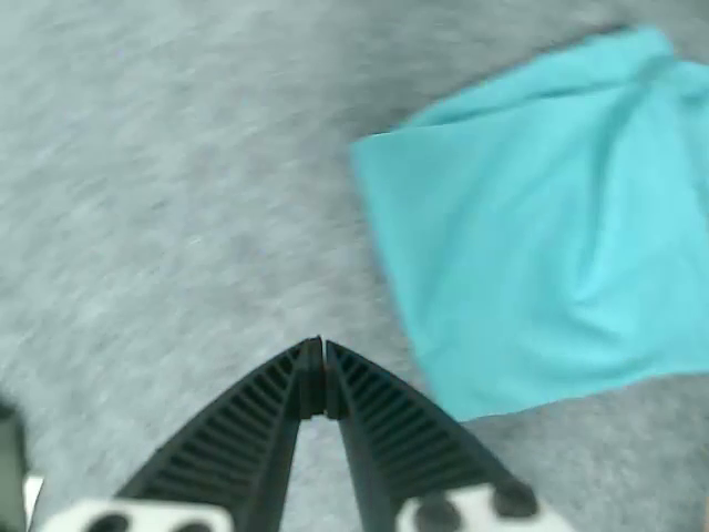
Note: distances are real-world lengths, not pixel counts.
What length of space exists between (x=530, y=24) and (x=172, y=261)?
23.2 centimetres

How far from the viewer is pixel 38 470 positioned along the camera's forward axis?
0.29m

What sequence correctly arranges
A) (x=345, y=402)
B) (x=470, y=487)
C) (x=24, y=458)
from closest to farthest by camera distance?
(x=470, y=487)
(x=345, y=402)
(x=24, y=458)

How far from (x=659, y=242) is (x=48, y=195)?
0.33 m

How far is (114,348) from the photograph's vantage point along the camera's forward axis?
28.5cm

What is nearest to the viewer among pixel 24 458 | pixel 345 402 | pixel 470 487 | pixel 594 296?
pixel 470 487

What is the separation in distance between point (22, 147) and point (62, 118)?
3.0 cm

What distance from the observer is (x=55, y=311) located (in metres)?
0.29

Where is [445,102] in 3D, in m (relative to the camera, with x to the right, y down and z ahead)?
(0.050, -0.087, 0.266)

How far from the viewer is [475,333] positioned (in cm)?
25.1

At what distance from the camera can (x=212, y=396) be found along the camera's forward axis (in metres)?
0.28

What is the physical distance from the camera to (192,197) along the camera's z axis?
281mm

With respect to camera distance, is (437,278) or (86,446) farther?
(86,446)

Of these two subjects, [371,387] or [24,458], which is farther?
[24,458]

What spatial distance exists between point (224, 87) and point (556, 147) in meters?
0.18

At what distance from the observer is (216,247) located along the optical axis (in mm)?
280

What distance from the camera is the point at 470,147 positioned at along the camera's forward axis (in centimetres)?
25.4

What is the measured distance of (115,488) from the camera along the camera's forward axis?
0.942 feet

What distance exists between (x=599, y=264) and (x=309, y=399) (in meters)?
0.20

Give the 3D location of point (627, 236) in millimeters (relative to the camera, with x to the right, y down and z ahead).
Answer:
(140, -15, 255)

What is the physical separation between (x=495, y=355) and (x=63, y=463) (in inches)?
9.84

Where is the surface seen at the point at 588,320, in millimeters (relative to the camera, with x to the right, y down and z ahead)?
(118, 27, 251)

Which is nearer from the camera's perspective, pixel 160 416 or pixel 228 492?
pixel 228 492
